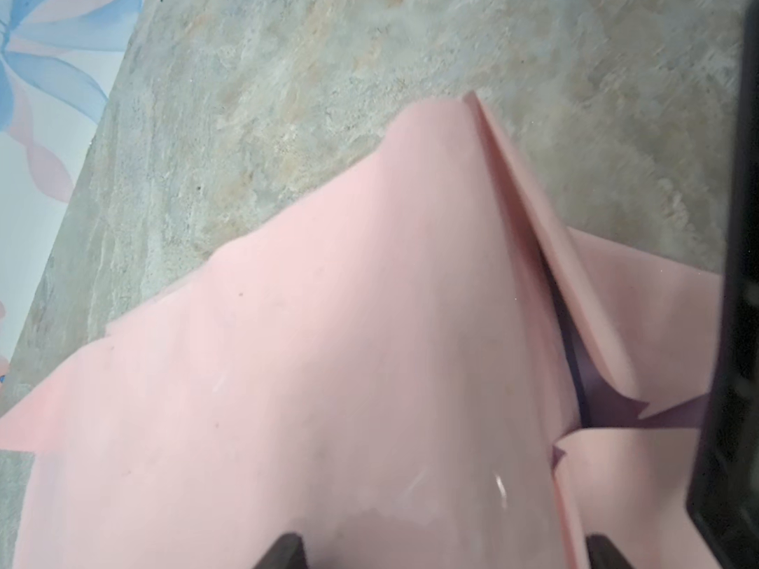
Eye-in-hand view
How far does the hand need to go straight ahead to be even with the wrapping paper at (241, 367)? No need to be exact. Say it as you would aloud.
four centimetres
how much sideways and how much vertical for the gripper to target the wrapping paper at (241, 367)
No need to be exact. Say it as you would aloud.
six centimetres to the left / one centimetre up
